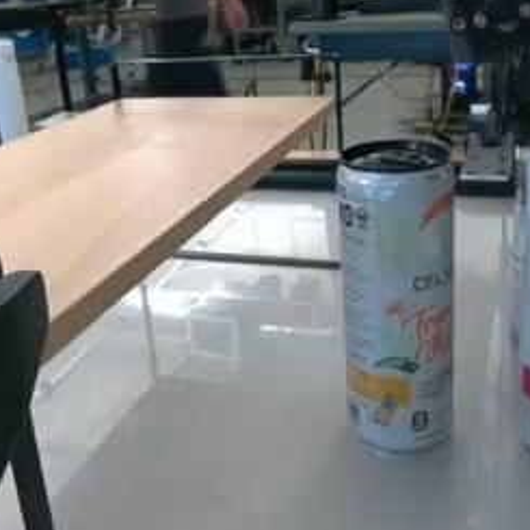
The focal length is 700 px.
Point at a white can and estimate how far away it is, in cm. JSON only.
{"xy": [394, 174], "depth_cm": 32.5}
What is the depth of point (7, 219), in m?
0.331
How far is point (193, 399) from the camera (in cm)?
44.4
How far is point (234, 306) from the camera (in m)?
0.559
